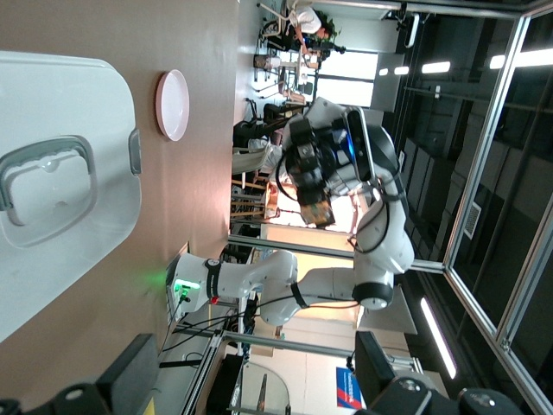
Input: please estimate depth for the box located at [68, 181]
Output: ~34.4 cm
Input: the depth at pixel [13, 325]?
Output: ~29.8 cm
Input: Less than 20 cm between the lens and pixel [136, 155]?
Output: no
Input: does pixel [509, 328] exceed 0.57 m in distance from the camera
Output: yes
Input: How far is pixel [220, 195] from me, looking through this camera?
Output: ~149.6 cm
